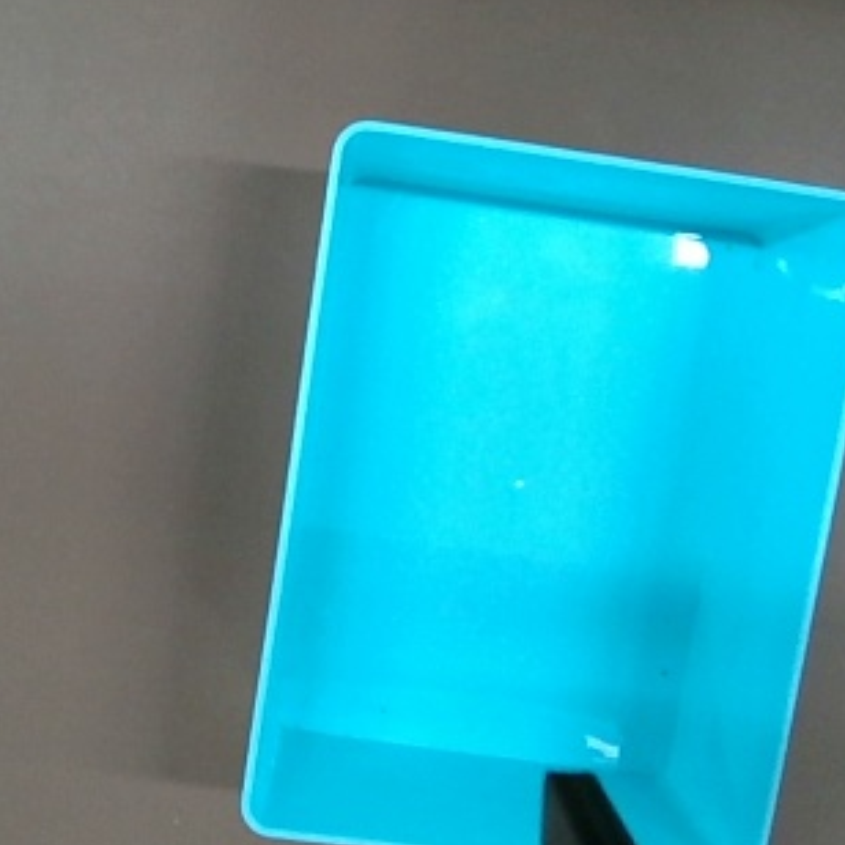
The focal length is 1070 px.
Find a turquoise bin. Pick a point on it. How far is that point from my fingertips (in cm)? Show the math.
Where the fingertips would meet: at (241, 797), depth ≈ 16.4 cm
Turquoise bin: at (582, 363), depth ≈ 56.0 cm
Ahead = object depth - fingertip depth = 56.0 - 16.4 = 39.6 cm
Right of the fingertips ≈ 15.4 cm
Down from the fingertips ≈ -8.4 cm
Straight-line distance = √(ahead² + right² + down²) = √(39.6² + 15.4² + (-8.4)²) = 43.3 cm
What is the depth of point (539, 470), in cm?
56.5
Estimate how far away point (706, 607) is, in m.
0.567
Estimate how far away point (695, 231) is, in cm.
55.4
